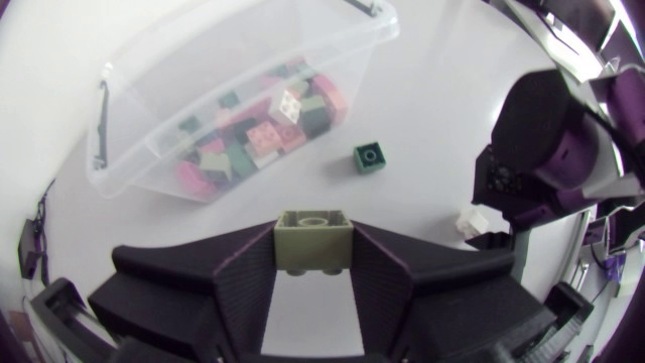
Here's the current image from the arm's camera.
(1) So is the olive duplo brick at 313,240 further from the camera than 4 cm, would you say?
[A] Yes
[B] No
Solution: A
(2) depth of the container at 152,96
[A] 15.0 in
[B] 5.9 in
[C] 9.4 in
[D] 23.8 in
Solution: C
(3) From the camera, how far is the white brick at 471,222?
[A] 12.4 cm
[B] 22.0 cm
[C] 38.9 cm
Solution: B
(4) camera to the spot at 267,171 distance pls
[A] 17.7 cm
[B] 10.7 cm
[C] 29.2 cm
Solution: C
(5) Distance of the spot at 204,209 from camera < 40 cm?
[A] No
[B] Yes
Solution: B
